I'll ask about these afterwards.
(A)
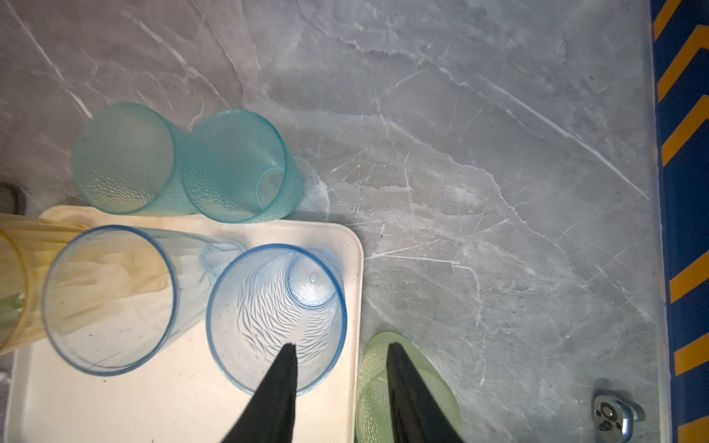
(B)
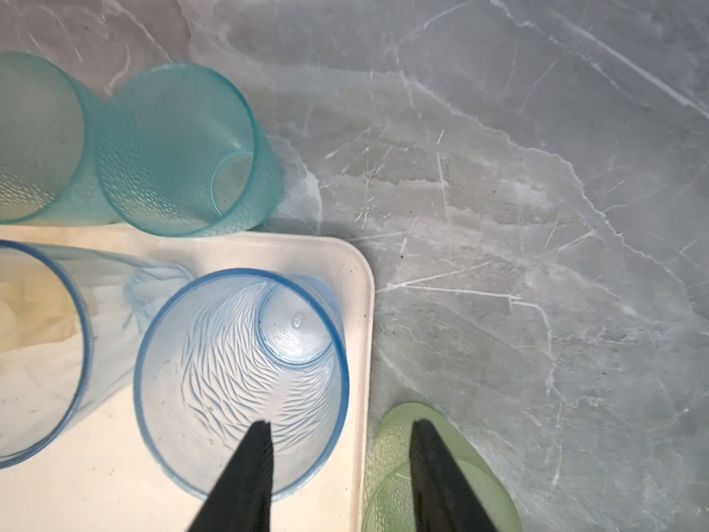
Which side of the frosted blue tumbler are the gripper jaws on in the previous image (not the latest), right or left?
right

